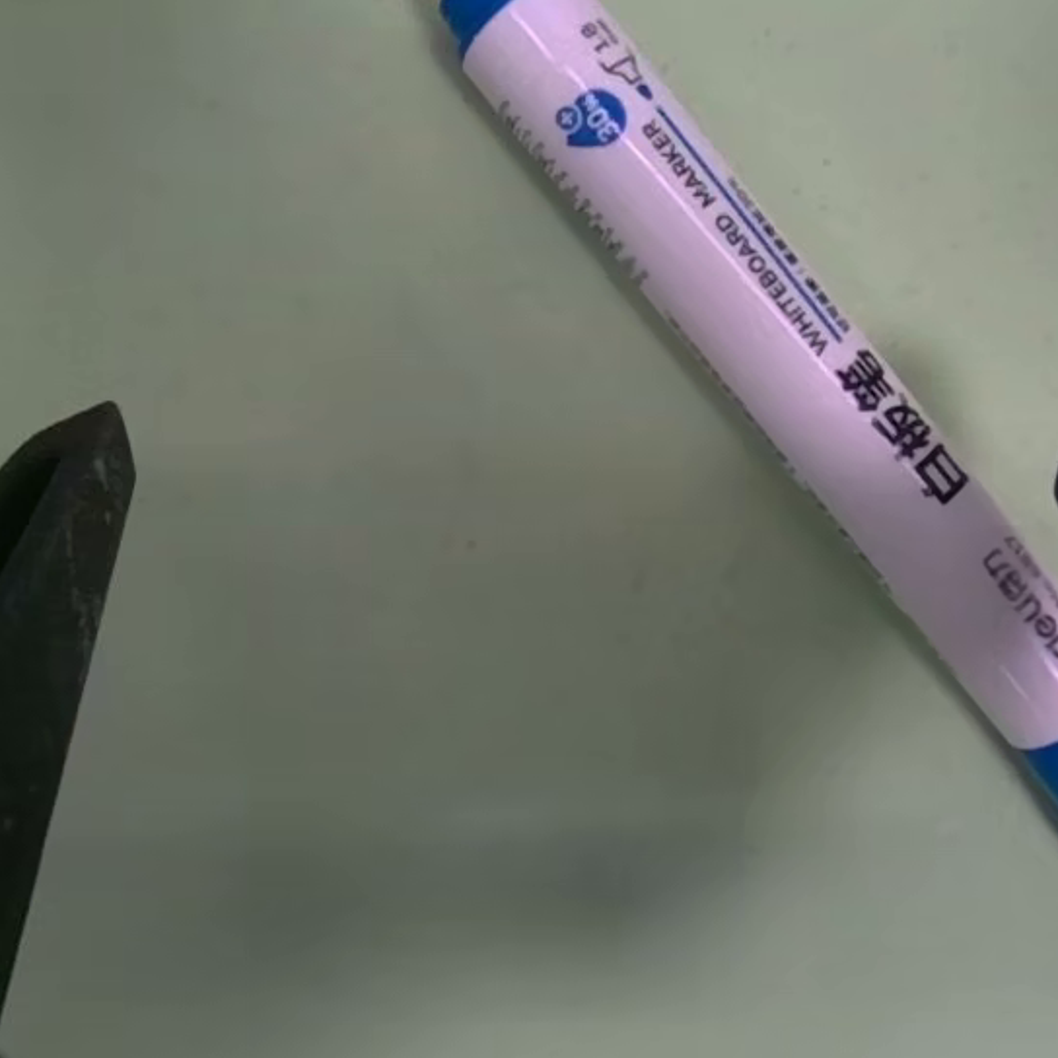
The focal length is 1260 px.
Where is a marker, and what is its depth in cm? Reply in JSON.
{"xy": [788, 343], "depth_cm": 13.7}
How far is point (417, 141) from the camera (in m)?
0.152
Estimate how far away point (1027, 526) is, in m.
0.152
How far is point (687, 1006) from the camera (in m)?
0.152
